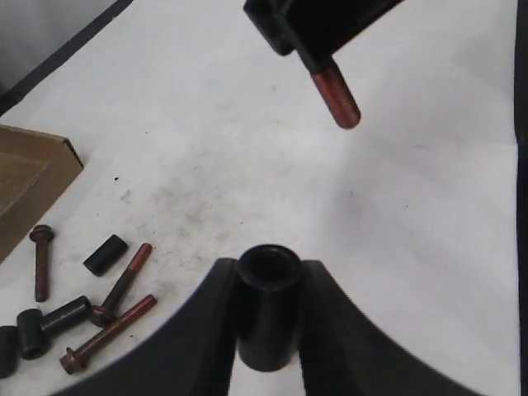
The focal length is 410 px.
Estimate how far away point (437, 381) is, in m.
0.06
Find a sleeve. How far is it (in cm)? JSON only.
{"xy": [268, 326], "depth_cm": 10.6}
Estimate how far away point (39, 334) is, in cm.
30.2
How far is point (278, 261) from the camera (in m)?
0.11
